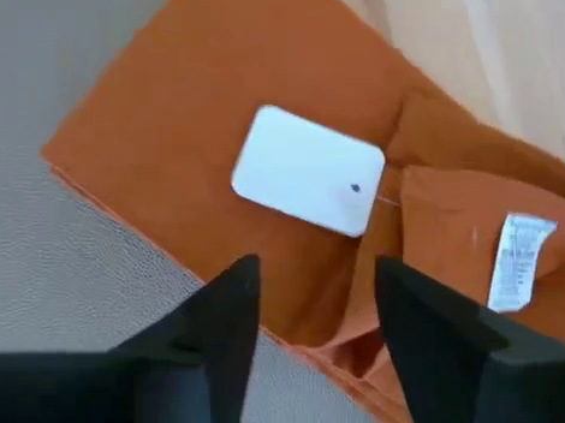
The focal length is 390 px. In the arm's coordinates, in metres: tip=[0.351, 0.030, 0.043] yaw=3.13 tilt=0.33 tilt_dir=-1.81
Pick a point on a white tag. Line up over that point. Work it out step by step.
White tag: pixel (307, 171)
Spot straight below the gripper: (306, 249)
Offset right in the image: about 0.000 m
Offset up in the image: about 0.029 m
Image right, in the arm's axes = (cos(yaw), sin(yaw)) = (cos(3.13), sin(3.13)) = (-1.000, 0.012)
Image up, in the arm's axes = (-sin(yaw), cos(yaw)) = (-0.012, -1.000)
Move = offset right * image right + offset up * image up = 0.000 * (-1.000, 0.012) + 0.029 * (-0.012, -1.000) = (0.000, -0.029) m
Goal = tip + move = (0.351, 0.030) + (0.000, -0.029) = (0.351, 0.001) m
Length of the move = sqrt(0.000^2 + (-0.029)^2) = 0.029 m
Lined up before moving (within 0.02 m)? 0.029 >= 0.02, so no
